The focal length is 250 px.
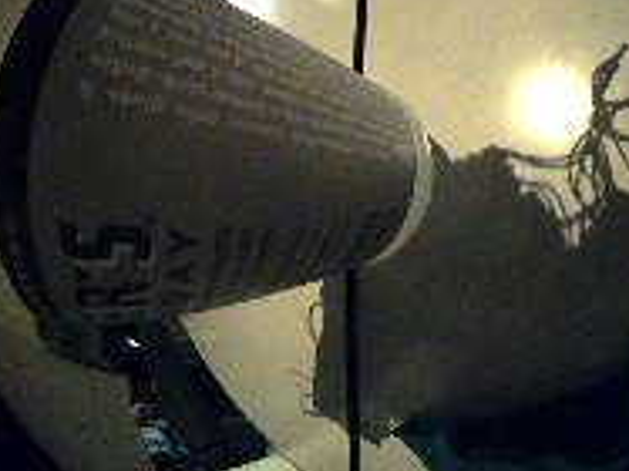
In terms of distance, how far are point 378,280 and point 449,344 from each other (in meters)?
0.056

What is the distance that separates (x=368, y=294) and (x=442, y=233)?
0.065 meters

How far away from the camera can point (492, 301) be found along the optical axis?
0.105m

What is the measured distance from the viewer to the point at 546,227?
0.267ft

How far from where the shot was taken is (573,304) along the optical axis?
0.248ft

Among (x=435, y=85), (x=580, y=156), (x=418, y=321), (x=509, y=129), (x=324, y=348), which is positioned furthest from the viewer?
(x=324, y=348)

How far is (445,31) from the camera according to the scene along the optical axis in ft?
0.322

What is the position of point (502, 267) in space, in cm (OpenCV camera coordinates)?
(8.4, 2.1, 10.0)

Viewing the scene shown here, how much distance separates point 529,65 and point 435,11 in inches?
2.95

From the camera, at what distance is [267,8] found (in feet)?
0.889

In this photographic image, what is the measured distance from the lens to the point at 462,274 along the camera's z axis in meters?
0.116

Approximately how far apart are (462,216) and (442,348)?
74mm

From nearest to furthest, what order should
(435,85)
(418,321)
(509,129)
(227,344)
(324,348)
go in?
(509,129) < (435,85) < (418,321) < (324,348) < (227,344)

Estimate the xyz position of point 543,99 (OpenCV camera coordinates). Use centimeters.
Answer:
(10.1, -5.3, 7.0)

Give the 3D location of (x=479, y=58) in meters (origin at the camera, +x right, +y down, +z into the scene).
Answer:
(0.084, -0.087, 0.088)

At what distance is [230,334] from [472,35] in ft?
1.390

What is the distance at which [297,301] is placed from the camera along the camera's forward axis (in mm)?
223

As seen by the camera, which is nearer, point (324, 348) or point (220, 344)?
point (324, 348)

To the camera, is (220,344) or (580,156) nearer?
(580,156)

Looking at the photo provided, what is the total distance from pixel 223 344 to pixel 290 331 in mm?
215

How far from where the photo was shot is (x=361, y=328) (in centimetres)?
17.3

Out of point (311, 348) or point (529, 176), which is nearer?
point (529, 176)

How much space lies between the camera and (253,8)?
0.314m
